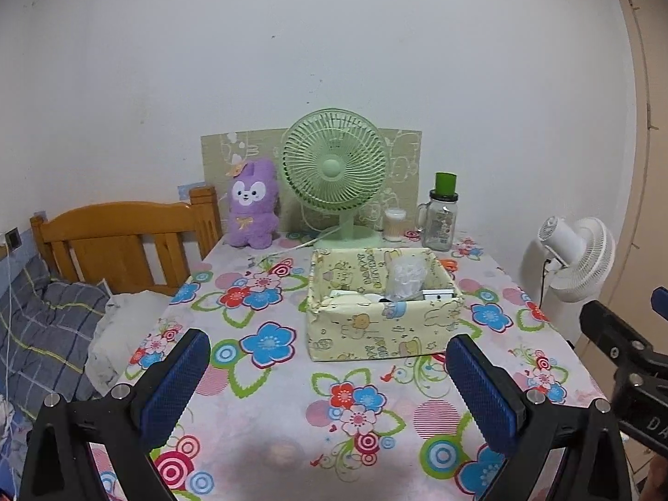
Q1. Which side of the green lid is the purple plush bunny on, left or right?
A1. Left

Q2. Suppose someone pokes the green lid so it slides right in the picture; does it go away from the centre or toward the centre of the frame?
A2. Away from the centre

